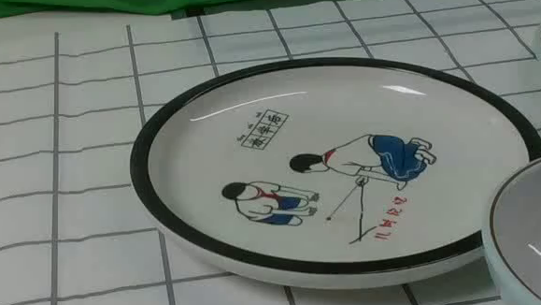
range delta the point at (114, 110) minus the point at (232, 181) ... 3 in.
range delta the point at (305, 115) minus the point at (136, 274) ... 4 in.
range delta the point at (394, 36) minus the point at (206, 95) ... 4 in.
the point at (2, 122) to the point at (394, 36) dist ... 10 in.
the point at (2, 122) z distance from camera ... 19 in.
